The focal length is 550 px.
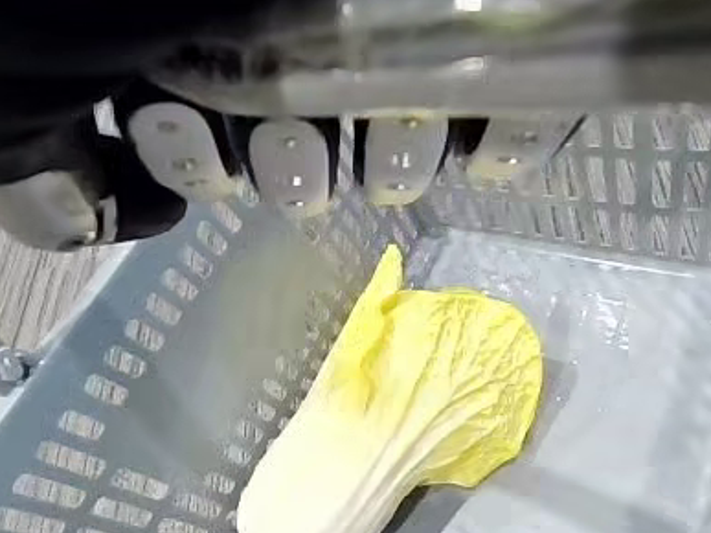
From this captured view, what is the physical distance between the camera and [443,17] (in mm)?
48

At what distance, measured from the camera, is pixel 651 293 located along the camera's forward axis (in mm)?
301

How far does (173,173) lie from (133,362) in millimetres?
152

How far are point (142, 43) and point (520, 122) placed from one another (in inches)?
2.07

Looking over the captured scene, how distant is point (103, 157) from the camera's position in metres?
0.09

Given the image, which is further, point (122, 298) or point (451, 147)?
point (122, 298)

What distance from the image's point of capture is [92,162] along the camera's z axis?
0.08m

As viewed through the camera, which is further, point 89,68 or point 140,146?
point 140,146

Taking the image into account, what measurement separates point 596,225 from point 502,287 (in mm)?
58

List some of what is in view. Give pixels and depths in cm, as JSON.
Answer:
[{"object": "basket", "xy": [68, 497], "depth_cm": 20.3}]

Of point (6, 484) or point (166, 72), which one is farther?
point (6, 484)

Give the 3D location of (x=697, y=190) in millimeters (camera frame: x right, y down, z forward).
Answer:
(150, -35, 263)

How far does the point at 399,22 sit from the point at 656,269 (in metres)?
0.30

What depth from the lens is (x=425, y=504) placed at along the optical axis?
0.28 m

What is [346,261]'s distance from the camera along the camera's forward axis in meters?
0.31

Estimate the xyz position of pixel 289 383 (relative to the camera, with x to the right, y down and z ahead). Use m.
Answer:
(-0.035, 0.061, 0.294)

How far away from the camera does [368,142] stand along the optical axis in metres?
0.09

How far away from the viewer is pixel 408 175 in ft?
0.30
